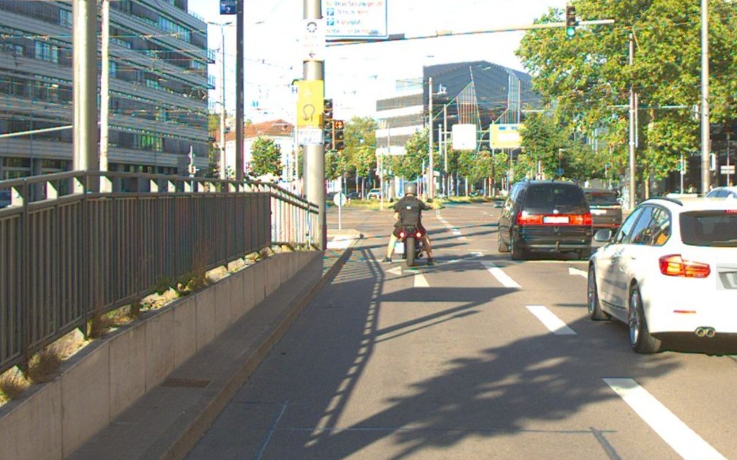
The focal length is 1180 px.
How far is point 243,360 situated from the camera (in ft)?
32.5

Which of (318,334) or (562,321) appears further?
(562,321)

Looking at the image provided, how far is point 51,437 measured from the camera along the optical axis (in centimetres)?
588

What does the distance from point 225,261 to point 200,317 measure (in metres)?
2.47

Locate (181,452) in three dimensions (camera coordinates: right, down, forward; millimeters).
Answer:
(-1027, 1171, 6650)

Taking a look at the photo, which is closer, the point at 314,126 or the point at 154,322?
the point at 154,322

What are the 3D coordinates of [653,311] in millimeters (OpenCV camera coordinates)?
(2633, 719, 10803)

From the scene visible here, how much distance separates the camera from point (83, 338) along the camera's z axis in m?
7.07

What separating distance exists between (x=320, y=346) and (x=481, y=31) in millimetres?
21909

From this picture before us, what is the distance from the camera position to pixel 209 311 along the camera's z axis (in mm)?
10653

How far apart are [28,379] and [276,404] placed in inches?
119

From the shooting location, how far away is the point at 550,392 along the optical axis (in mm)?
9115

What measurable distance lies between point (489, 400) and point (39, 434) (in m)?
3.98

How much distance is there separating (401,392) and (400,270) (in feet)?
44.3

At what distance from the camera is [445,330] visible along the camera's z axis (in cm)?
1329

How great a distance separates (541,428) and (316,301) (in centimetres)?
884

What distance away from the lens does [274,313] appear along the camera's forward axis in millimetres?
13603

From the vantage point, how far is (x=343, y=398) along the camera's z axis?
8953 millimetres

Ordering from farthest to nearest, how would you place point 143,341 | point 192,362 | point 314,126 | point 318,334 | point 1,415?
point 314,126 > point 318,334 > point 192,362 > point 143,341 > point 1,415

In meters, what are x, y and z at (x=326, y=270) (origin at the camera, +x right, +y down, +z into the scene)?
(-0.73, 0.67, 20.59)

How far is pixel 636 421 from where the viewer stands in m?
7.96

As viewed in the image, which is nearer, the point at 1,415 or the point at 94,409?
the point at 1,415

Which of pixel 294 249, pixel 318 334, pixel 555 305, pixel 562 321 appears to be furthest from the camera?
pixel 294 249
